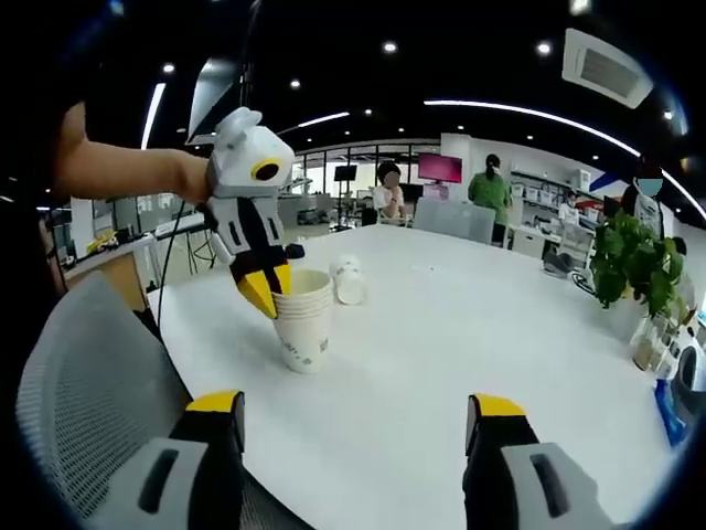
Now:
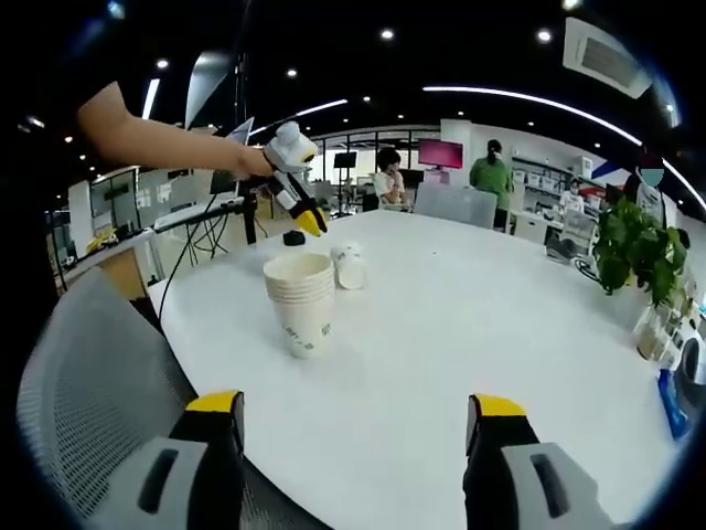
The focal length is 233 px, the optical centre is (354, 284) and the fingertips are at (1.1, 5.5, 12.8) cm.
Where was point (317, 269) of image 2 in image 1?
[316, 284]
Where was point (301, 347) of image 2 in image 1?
[299, 362]
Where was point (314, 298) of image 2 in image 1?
[313, 314]
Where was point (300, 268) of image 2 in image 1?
[299, 283]
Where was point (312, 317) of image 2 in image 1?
[310, 333]
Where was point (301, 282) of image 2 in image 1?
[300, 297]
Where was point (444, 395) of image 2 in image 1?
[441, 406]
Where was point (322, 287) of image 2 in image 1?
[321, 304]
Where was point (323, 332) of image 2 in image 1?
[321, 348]
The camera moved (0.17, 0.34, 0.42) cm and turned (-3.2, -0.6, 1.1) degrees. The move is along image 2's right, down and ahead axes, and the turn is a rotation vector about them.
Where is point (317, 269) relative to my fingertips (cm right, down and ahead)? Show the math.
Match in image 1: (316, 284)
Lens distortion: small
Without the rotation = (316, 284) rotated by (3.2, 0.6, -1.1) degrees = (318, 272)
Parallax in y = 272 - 269 = 3 px, too small to triangulate
Depth by eye ≈ 25.9 cm
Right of the camera = (x - centre x) × depth / focal length = (317 - 354) × 25.9 / 233 = -4.1 cm
Down from the camera = (y - centre y) × depth / focal length = (269 - 284) × 25.9 / 233 = -1.7 cm
From the fingertips = (right, down, depth) - fingertips = (-4.1, -1.7, 25.9) - (1.1, 5.5, 12.8) = (-5.2, -7.2, 13.1) cm
Between the fingers? no
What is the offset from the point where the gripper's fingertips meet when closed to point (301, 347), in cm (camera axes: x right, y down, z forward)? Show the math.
Match in image 1: (299, 362)
Lens distortion: small
Without the rotation = (299, 362) rotated by (3.2, 0.6, -1.1) degrees = (304, 349)
Parallax in x = 304 - 301 = 3 px, too small to triangulate
Depth by eye ≈ 25.0 cm
Right of the camera ≈ -5.9 cm
Down from the camera ≈ 7.0 cm
From the fingertips = (right, down, depth) - fingertips = (-5.9, 7.0, 25.0) - (1.1, 5.5, 12.8) = (-7.0, 1.5, 12.2) cm
Between the fingers? no
